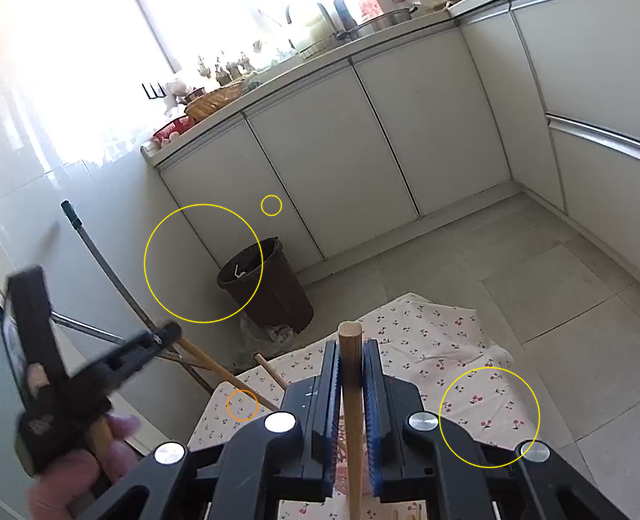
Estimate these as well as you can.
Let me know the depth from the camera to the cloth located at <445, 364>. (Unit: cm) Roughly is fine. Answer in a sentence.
From the lens, the cloth located at <445, 364> is about 50 cm away.
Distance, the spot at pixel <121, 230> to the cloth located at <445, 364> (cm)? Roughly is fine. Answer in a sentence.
The actual distance between the spot at pixel <121, 230> and the cloth located at <445, 364> is close to 93 cm.
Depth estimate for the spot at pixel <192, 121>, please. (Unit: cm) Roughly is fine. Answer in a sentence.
In camera coordinates, the spot at pixel <192, 121> has a depth of 126 cm.
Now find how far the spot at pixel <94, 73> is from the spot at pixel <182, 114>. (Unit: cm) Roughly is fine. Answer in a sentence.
A string stretched from the spot at pixel <182, 114> to the spot at pixel <94, 73> would measure 42 cm.
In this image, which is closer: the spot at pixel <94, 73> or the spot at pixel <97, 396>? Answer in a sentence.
In the comparison between the spot at pixel <94, 73> and the spot at pixel <97, 396>, the closer to the camera is the spot at pixel <97, 396>.
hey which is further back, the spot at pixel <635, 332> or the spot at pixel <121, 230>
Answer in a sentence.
Depth comparison of the spot at pixel <635, 332> and the spot at pixel <121, 230>: the farther is the spot at pixel <121, 230>.
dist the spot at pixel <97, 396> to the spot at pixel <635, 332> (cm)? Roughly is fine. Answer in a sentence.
The vector from the spot at pixel <97, 396> to the spot at pixel <635, 332> has a length of 92 cm.
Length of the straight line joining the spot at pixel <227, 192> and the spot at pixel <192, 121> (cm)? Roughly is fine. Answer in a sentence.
From the spot at pixel <227, 192> to the spot at pixel <192, 121> it is 33 cm.
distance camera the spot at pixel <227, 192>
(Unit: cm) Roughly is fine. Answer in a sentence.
In this image, the depth of the spot at pixel <227, 192> is roughly 127 cm.
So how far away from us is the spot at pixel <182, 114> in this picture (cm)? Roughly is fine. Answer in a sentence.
The spot at pixel <182, 114> appears at a camera distance of 126 cm.
